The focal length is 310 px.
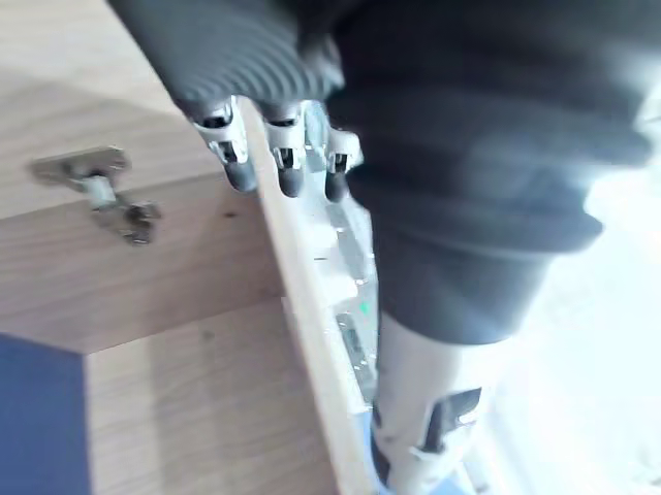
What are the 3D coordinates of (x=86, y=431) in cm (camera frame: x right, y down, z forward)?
(-34.3, 24.2, 42.3)

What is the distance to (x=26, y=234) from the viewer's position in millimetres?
217

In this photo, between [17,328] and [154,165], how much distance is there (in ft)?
0.963

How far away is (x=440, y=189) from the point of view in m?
0.055

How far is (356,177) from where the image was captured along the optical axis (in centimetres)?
6.7

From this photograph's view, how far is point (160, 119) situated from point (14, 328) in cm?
32.6

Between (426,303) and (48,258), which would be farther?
(48,258)

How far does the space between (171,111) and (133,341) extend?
436 mm

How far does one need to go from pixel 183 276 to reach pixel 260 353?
0.205 meters

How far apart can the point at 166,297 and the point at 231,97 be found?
0.340 metres

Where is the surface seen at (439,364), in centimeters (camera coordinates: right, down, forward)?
(2.5, 2.6, 7.5)

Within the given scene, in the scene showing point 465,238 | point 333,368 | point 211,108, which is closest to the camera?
point 465,238

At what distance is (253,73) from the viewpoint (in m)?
0.071

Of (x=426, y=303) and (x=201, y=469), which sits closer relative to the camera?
(x=426, y=303)

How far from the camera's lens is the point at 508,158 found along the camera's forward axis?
49 millimetres

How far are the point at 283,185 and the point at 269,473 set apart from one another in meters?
0.444

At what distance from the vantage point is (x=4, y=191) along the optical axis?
0.600 ft

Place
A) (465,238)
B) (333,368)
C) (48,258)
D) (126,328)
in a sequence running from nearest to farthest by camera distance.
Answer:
(465,238), (333,368), (48,258), (126,328)

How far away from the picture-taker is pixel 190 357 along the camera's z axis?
0.481 metres

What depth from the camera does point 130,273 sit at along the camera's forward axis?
301mm

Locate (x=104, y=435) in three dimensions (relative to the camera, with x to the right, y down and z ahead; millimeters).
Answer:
(-326, 254, 435)

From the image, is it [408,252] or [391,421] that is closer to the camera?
[408,252]

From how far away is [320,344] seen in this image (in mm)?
181
